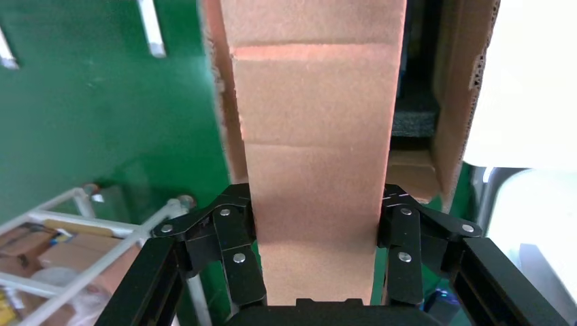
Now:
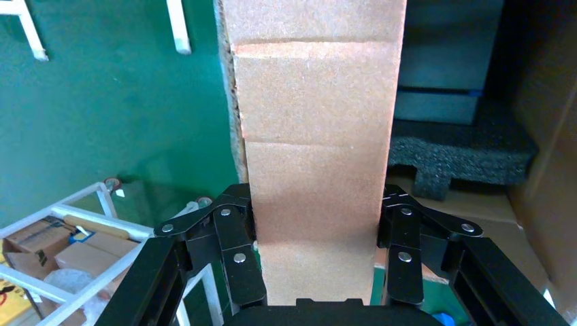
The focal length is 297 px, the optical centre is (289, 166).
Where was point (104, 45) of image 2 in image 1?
[77, 52]
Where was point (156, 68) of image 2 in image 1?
[131, 72]
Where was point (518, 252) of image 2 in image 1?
[428, 183]
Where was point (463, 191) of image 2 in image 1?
[396, 149]
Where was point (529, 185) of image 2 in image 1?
[436, 135]
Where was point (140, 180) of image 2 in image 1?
[118, 184]
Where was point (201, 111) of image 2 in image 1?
[177, 111]
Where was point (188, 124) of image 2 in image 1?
[164, 125]
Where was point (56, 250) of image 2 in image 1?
[38, 252]
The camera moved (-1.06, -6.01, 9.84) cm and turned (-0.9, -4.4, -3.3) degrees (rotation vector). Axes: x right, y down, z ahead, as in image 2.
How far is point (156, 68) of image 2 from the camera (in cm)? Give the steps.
Same point in image 1: (131, 72)
Lens distortion: small
Without the rotation = (131, 72) rotated by (0.9, 4.4, 3.3) degrees = (164, 62)
Shift in x = 164 - 156 = 8 px, too small to triangulate
Depth ≈ 126.3 cm
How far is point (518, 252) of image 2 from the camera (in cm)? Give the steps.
Same point in image 1: (428, 183)
Lens distortion: small
Without the rotation = (428, 183) rotated by (0.9, 4.4, 3.3) degrees = (456, 188)
Shift in y = 188 - 252 = -64 px
Pixels from centre = 188 - 166 = 22 px
Depth = (focal length * move down - pixels from centre * move ahead) / shift = (297 * (-6.01) - 22 * 9.84) / (-64) = (-1784.97 - 216.48) / (-64) = -2001.45 / (-64) = 31.3 cm
